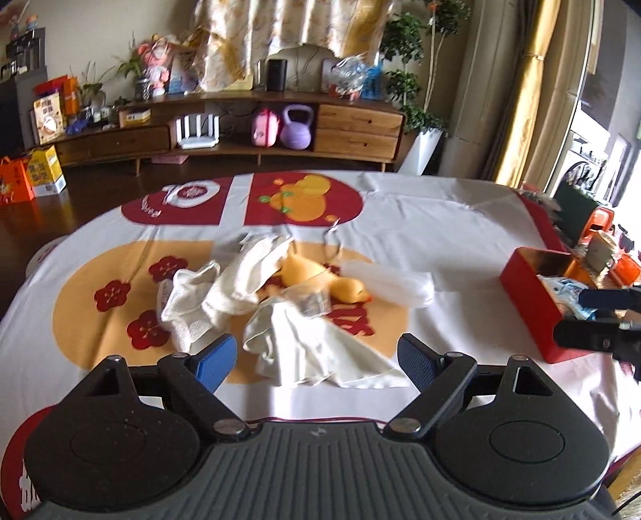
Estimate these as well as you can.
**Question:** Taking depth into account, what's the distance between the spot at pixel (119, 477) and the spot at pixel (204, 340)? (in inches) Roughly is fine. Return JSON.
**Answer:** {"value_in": 10}

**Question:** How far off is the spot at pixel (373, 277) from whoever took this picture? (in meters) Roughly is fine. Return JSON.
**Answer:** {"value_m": 0.35}

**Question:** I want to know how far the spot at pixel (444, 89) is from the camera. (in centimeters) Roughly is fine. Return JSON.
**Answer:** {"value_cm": 157}

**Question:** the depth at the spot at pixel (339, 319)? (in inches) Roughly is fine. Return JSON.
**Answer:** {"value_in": 13}

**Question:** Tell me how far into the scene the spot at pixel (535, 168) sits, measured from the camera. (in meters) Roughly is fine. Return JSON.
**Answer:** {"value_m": 1.45}

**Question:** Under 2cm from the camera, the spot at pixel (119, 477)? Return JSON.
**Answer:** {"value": false}

